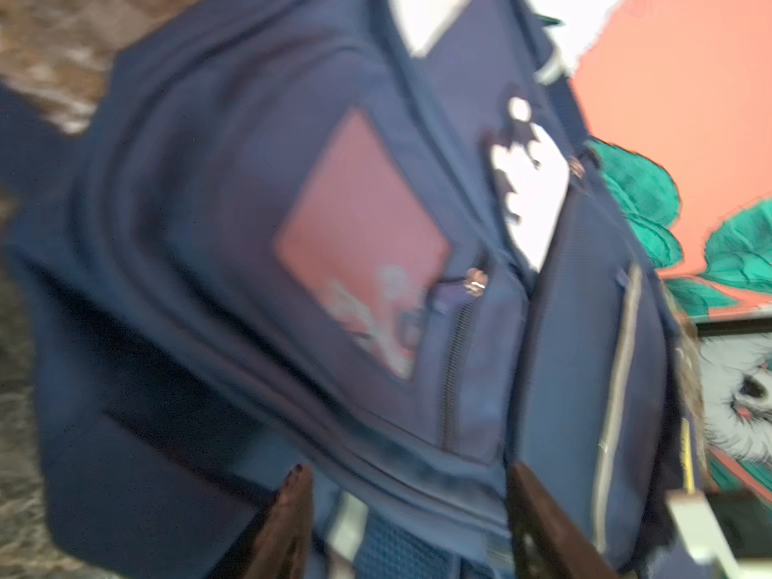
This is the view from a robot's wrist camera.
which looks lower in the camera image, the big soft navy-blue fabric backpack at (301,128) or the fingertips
the fingertips

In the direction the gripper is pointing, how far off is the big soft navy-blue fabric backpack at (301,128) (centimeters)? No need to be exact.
8 centimetres

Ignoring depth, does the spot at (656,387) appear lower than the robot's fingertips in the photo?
no

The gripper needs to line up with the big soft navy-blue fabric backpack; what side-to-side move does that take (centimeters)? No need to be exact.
left: 4 centimetres

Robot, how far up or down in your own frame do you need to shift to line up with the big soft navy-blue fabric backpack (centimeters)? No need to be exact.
up: 8 centimetres

